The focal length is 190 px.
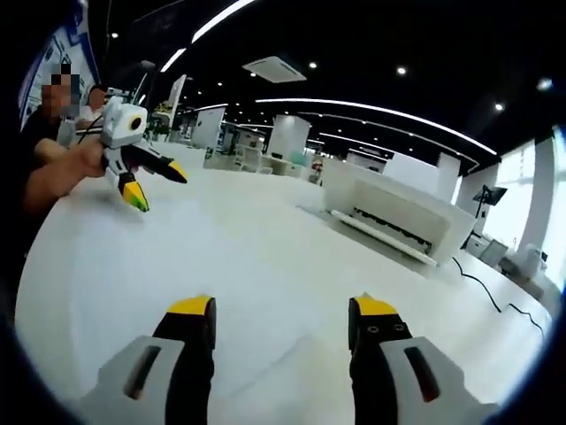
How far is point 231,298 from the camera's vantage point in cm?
14.4

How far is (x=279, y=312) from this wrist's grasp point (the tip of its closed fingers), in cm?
3.5

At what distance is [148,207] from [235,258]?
0.466ft

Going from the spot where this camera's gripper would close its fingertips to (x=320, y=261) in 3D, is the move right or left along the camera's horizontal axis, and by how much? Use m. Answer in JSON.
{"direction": "right", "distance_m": 0.041}

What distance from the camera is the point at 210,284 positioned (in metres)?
0.152

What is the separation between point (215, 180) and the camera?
55.4cm

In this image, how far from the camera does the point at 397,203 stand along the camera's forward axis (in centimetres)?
37.8

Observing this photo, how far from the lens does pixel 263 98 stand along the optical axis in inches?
180.14

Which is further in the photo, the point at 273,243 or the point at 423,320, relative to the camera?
the point at 273,243

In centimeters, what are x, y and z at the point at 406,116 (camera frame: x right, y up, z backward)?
(258.6, 205.7, -283.6)

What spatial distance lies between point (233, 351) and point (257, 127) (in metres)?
5.812

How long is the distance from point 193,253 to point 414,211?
43.9cm

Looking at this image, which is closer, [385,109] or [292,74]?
[292,74]

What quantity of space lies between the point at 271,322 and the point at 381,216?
0.417 meters

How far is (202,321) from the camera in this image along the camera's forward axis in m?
0.071

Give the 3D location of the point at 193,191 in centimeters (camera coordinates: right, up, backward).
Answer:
(-20.5, 5.4, -39.3)

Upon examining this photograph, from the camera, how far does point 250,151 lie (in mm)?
3527

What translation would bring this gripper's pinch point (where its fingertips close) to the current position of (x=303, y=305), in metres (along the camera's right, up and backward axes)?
(0.009, -0.029, -0.030)

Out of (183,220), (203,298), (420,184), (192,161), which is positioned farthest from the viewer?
(192,161)

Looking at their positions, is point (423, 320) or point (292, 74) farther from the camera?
point (292, 74)

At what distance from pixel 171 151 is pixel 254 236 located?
1.984 metres

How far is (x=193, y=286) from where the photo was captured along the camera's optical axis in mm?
142

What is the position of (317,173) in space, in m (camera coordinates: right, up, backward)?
(0.784, 0.928, -4.085)

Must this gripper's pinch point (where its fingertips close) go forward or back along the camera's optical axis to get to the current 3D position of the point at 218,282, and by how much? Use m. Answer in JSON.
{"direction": "forward", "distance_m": 0.030}

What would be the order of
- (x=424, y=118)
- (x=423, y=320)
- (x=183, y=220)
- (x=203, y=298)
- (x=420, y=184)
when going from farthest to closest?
(x=424, y=118) → (x=420, y=184) → (x=183, y=220) → (x=423, y=320) → (x=203, y=298)

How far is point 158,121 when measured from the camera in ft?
8.251

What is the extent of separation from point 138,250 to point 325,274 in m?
0.221
